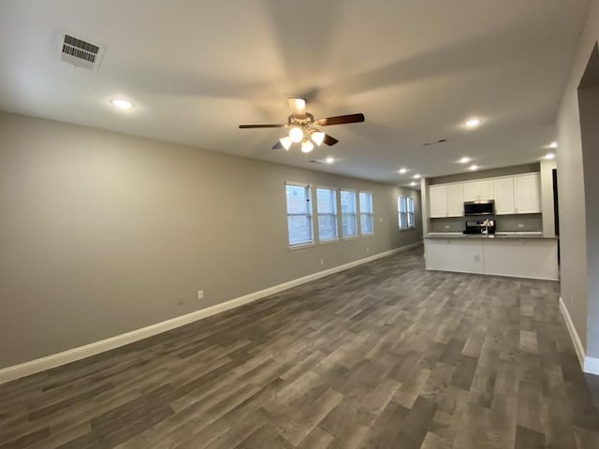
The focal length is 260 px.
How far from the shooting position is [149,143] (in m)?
3.58

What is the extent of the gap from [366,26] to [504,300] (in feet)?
14.9

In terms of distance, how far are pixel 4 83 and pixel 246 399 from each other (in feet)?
10.7

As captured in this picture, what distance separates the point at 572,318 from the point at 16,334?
5927 millimetres

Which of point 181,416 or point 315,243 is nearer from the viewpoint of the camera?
point 181,416

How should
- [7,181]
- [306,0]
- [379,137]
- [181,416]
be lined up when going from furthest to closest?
[379,137], [7,181], [181,416], [306,0]

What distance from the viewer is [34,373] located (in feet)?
8.84

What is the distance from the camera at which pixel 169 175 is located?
12.4ft

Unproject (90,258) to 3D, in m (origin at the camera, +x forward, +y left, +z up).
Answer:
(3.07, 2.48, -0.40)

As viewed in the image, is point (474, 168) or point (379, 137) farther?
point (474, 168)

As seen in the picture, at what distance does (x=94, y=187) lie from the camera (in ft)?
10.2

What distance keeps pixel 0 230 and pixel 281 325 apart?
3204 millimetres

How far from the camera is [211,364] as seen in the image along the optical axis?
8.87 ft

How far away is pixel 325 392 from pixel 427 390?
0.83 meters

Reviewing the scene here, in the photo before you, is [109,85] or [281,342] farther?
[281,342]

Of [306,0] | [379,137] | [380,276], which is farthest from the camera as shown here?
[380,276]

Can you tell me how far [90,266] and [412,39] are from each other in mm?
3926

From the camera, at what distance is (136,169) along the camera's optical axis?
3.45 meters

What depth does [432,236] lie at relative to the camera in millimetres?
6500

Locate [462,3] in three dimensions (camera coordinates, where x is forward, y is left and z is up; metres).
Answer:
(1.52, -0.96, 1.30)

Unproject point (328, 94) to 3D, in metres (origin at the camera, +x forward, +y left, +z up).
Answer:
(2.52, -0.28, 1.27)

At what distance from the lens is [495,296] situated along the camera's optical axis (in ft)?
14.3

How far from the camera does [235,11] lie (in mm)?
1513
